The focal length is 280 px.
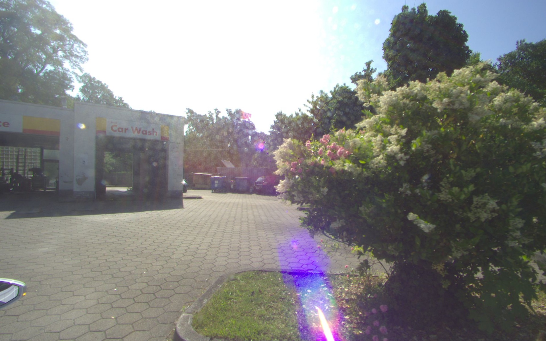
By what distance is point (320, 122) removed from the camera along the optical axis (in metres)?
26.1

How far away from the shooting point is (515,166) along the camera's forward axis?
79.4 inches

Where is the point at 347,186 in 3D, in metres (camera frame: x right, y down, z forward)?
(0.68, 0.10, 2.54)

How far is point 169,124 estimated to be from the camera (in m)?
15.8

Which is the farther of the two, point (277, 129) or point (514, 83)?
point (277, 129)

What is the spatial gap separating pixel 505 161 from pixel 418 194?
2.14 feet

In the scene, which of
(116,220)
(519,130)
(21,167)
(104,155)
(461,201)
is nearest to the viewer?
(461,201)

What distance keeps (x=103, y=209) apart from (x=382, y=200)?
10.1 metres

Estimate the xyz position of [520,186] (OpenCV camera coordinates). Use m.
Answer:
(1.71, 0.07, 1.93)

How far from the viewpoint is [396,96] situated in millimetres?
2260

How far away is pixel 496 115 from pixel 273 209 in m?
8.84

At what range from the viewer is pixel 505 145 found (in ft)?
6.65

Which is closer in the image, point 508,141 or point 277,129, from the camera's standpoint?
point 508,141

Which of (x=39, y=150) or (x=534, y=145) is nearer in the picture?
(x=534, y=145)

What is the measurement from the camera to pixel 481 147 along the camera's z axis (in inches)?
82.6

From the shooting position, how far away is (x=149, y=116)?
49.7 feet

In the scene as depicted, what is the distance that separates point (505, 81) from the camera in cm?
221

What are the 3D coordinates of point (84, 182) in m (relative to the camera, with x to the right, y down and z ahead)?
(-9.13, 0.31, 13.51)

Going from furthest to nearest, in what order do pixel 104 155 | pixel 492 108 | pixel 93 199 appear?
pixel 104 155 → pixel 93 199 → pixel 492 108

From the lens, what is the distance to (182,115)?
16.2 m

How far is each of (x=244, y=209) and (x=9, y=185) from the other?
746 inches

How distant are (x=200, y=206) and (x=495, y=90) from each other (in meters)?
10.1

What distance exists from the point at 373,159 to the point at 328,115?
66.3 ft
